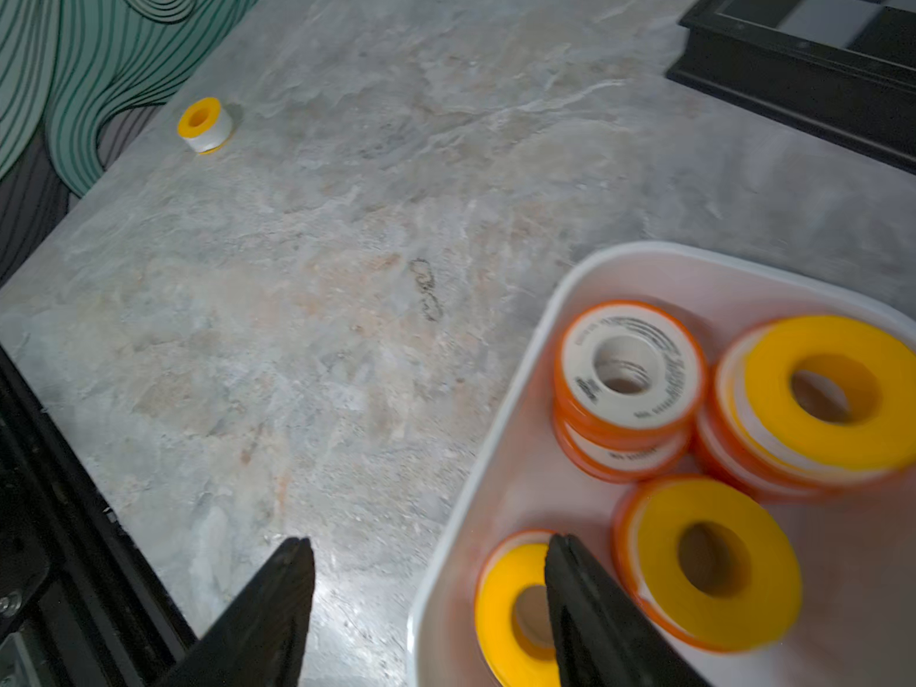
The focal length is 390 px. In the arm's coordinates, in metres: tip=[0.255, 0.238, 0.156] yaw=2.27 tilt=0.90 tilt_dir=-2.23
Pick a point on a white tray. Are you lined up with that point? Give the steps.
White tray: pixel (882, 544)
Going straight down, the gripper lands at: (491, 534)
Offset right in the image: about 0.182 m
Offset up in the image: about -0.003 m
Image right, in the arm's axes = (cos(yaw), sin(yaw)) = (cos(2.27), sin(2.27)) = (-0.644, 0.765)
Image up, in the arm's axes = (-sin(yaw), cos(yaw)) = (-0.765, -0.644)
Move = offset right * image right + offset up * image up = 0.182 * (-0.644, 0.765) + (-0.003) * (-0.765, -0.644) = (-0.115, 0.141) m
Target = tip + move = (0.255, 0.238) + (-0.115, 0.141) = (0.140, 0.379) m
Length of the move = sqrt((-0.115)^2 + 0.141^2) = 0.182 m
Lined up (within 0.02 m)? 0.182 >= 0.02, so no
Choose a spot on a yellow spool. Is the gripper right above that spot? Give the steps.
Yellow spool: pixel (887, 384)
Going straight down, the gripper lands at: (491, 534)
Offset right in the image: about 0.166 m
Offset up in the image: about 0.054 m
Image right, in the arm's axes = (cos(yaw), sin(yaw)) = (cos(2.27), sin(2.27)) = (-0.644, 0.765)
Image up, in the arm's axes = (-sin(yaw), cos(yaw)) = (-0.765, -0.644)
Move = offset right * image right + offset up * image up = 0.166 * (-0.644, 0.765) + 0.054 * (-0.765, -0.644) = (-0.148, 0.092) m
Target = tip + move = (0.255, 0.238) + (-0.148, 0.092) = (0.107, 0.330) m
Length of the move = sqrt((-0.148)^2 + 0.092^2) = 0.174 m
Lined up (within 0.02 m)? 0.174 >= 0.02, so no
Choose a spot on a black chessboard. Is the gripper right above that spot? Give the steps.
Black chessboard: pixel (836, 55)
Going straight down, the gripper lands at: (491, 534)
Offset right in the image: about 0.233 m
Offset up in the image: about 0.256 m
Image right, in the arm's axes = (cos(yaw), sin(yaw)) = (cos(2.27), sin(2.27)) = (-0.644, 0.765)
Image up, in the arm's axes = (-sin(yaw), cos(yaw)) = (-0.765, -0.644)
Move = offset right * image right + offset up * image up = 0.233 * (-0.644, 0.765) + 0.256 * (-0.765, -0.644) = (-0.346, 0.013) m
Target = tip + move = (0.255, 0.238) + (-0.346, 0.013) = (-0.091, 0.251) m
Length of the move = sqrt((-0.346)^2 + 0.013^2) = 0.346 m
Lined up (within 0.02 m)? 0.346 >= 0.02, so no
